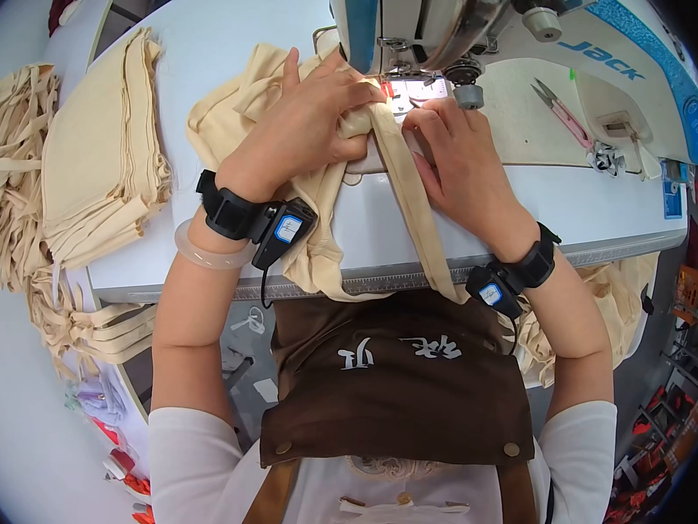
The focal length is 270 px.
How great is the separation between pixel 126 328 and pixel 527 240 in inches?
24.96

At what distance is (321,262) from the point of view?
0.271 meters

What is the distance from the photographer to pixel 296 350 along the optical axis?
1.378ft

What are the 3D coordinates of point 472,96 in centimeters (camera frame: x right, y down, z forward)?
(7.0, -9.0, 11.6)

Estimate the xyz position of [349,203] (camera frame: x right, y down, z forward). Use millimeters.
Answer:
(1, -57, 260)

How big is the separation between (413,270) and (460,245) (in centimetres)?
5.7

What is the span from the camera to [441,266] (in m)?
0.260

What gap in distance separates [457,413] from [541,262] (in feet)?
0.484

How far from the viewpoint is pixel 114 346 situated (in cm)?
35.2

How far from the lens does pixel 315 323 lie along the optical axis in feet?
1.384

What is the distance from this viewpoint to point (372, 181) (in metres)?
0.254

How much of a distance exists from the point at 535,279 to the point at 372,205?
17.4cm

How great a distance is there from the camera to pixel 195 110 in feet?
0.725

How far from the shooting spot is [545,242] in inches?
7.91

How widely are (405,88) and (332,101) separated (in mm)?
104

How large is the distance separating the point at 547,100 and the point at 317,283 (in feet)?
1.120

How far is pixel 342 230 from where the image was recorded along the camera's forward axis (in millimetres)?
268

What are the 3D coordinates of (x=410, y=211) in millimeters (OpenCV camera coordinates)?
(56, -46, 238)
